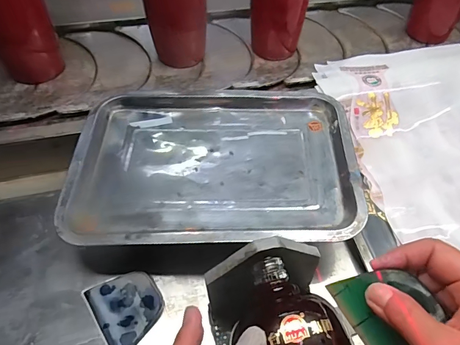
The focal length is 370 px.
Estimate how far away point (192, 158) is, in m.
0.396
